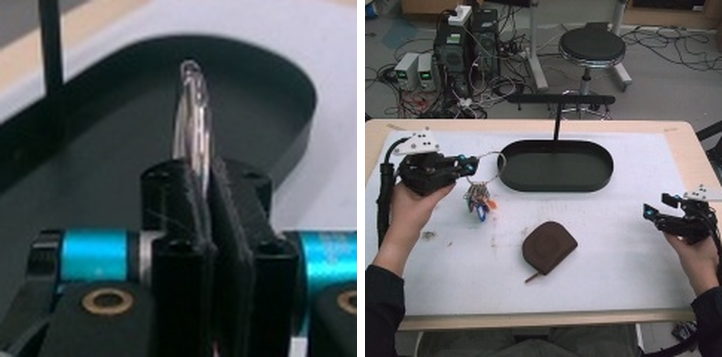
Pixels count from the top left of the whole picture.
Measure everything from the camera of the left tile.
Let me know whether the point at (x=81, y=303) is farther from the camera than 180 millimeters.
no
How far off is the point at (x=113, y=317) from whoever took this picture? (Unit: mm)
Close to 71 millimeters.
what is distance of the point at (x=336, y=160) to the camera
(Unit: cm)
About 39.6 centimeters from the camera.
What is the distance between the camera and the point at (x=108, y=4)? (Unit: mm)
600 millimeters, roughly.
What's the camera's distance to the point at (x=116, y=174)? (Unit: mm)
Approximately 373 millimeters.
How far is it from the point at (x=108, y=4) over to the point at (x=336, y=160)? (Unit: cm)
~31.3 centimeters
